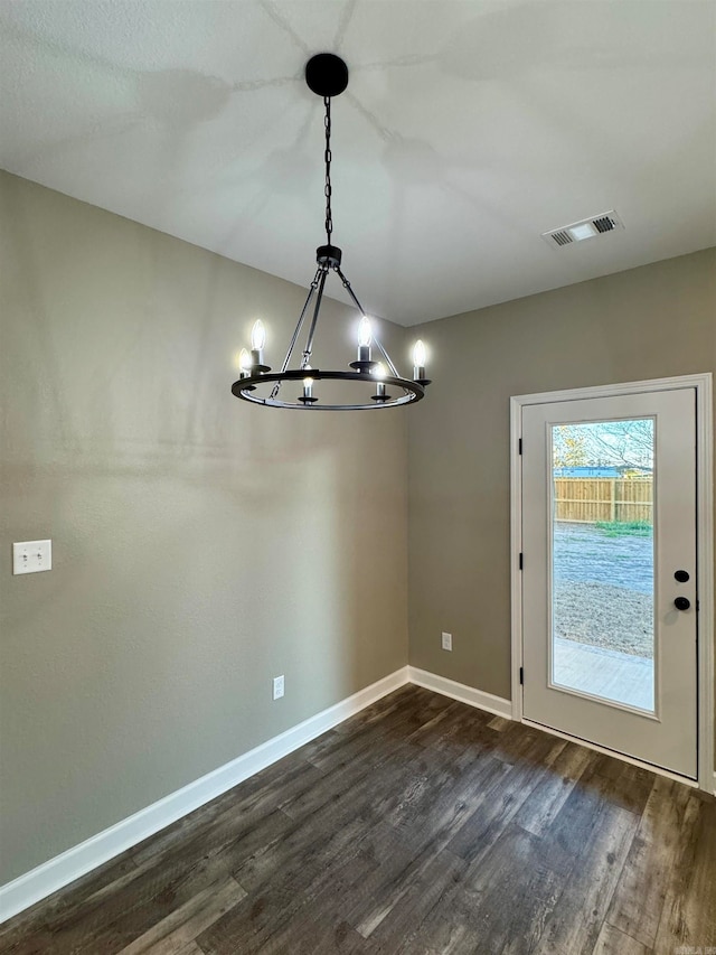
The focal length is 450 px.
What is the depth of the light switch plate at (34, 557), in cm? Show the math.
Edges: (12, 557), (52, 557)
Real size ≈ 15.6 cm
Apparent size = 52 − 12 = 40 px
Distance from the camera = focal length × real size ÷ apparent size = 450 × 15.6 ÷ 40 = 175.5 cm
